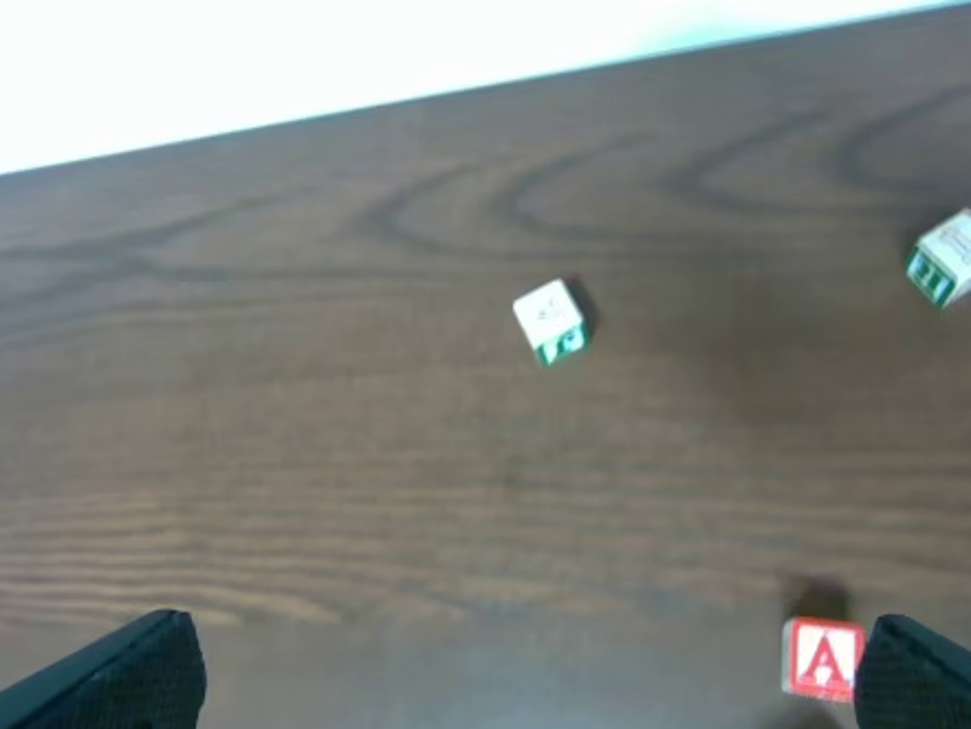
Prompt: Along the approach direction, how far must the gripper still advance to reach the block at pixel [822, 642]?
A) 15.8 centimeters B) 22.2 centimeters
Response: A

Prompt: Tell me the along-axis distance from the gripper's tips to the cube at pixel [961, 252].
A) 13.9 centimeters B) 27.6 centimeters C) 55.1 centimeters D) 6.9 centimeters
Response: B

Prompt: Relative to my fingertips, how far to the side is the block at pixel [822, 642]?
A) left 12.9 centimeters B) right 12.9 centimeters
Response: B

Prompt: The gripper must shift which way to line up with the cube at pixel [961, 252], left or right?
A) left B) right
Response: B

